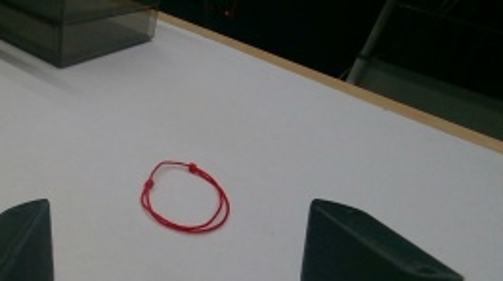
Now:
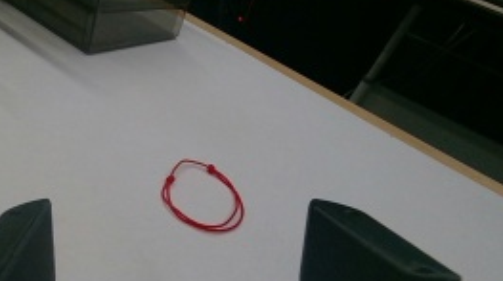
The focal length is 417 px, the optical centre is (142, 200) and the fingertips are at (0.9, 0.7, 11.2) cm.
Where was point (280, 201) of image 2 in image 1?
[268, 193]
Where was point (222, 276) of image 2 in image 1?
[209, 278]
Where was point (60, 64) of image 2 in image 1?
[34, 79]
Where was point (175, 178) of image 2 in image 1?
[154, 182]
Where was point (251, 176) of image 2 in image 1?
[236, 171]
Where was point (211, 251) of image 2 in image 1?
[195, 253]
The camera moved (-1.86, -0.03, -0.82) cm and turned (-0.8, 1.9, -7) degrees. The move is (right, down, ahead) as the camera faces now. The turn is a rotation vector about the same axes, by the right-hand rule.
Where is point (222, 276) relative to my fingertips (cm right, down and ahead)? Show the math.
Same point in image 1: (209, 278)
Lens distortion: small
Without the rotation = (209, 278) rotated by (0.8, -1.9, 7) degrees = (185, 278)
Parallax in x = 185 - 222 = -37 px
Pixels from centre = 185 - 142 = 43 px
Depth = (focal length * move right - pixels from centre * move ahead) / parallax = (417 * (-1.86) - 43 * (-0.82)) / (-37) = (-775.62 - (-35.26)) / (-37) = -740.36 / (-37) = 20.0 cm
Right of the camera = (x - centre x) * depth / focal length = (222 - 142) * 20.0 / 417 = 3.8 cm
Down from the camera = (y - centre y) * depth / focal length = (276 - 200) * 20.0 / 417 = 3.6 cm
Offset = (right, down, depth) - fingertips = (3.8, 3.6, 20.0) - (0.9, 0.7, 11.2) = (2.9, 2.9, 8.8) cm
Is that point where the fingertips would close? no
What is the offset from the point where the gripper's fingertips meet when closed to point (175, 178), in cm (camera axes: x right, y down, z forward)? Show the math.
Same point in image 1: (154, 182)
Lens distortion: small
Without the rotation = (154, 182) rotated by (0.8, -1.9, 7) degrees = (143, 177)
Parallax in x = 143 - 175 = -32 px
Pixels from centre = 143 - 142 = 1 px
Depth = (focal length * move right - pixels from centre * move ahead) / parallax = (417 * (-1.86) - 1 * (-0.82)) / (-32) = (-775.62 - (-0.82)) / (-32) = -774.8 / (-32) = 24.2 cm
Right of the camera = (x - centre x) * depth / focal length = (175 - 142) * 24.2 / 417 = 1.9 cm
Down from the camera = (y - centre y) * depth / focal length = (178 - 200) * 24.2 / 417 = -1.3 cm
Offset = (right, down, depth) - fingertips = (1.9, -1.3, 24.2) - (0.9, 0.7, 11.2) = (1.0, -2.0, 13.0) cm
Is that point where the fingertips would close? no
